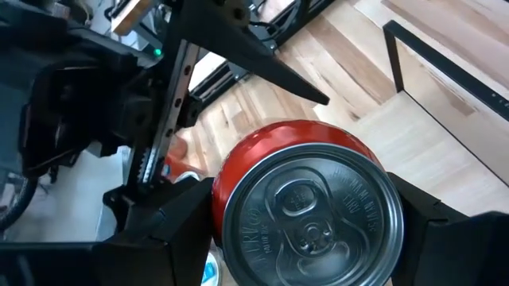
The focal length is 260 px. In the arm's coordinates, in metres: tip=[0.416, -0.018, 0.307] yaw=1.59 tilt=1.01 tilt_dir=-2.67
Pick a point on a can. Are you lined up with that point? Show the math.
Can: pixel (308, 210)
Where the gripper would land if lowered straight down: (279, 189)
Offset right in the picture ≈ 0.021 m
Offset up in the picture ≈ -0.016 m
Picture right, in the arm's axes = (cos(yaw), sin(yaw)) = (cos(1.59), sin(1.59)) = (-0.019, 1.000)
Picture up, in the arm's axes = (-sin(yaw), cos(yaw)) = (-1.000, -0.019)
Move = offset right · picture right + offset up · picture up = 0.021 · (-0.019, 1.000) + (-0.016) · (-1.000, -0.019) = (0.016, 0.021) m
New position = tip + move = (0.416, -0.018) + (0.016, 0.021) = (0.432, 0.003) m
Distance to move = √(0.016² + 0.021²) = 0.026 m
Lined up (within 0.02 m)? 0.026 ≥ 0.02, so no
